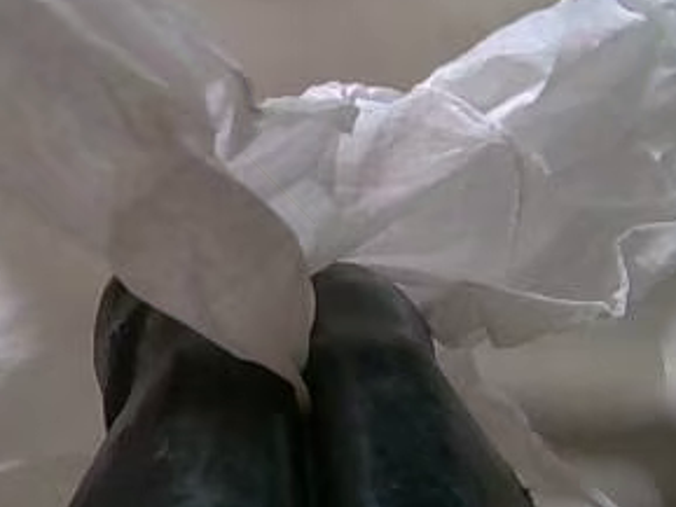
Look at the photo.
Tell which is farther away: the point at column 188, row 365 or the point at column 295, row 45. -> the point at column 295, row 45
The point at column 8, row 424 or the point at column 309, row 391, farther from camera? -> the point at column 8, row 424
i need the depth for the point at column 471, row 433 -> 2.5 inches
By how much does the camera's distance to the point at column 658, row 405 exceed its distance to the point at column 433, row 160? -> 7.2 inches
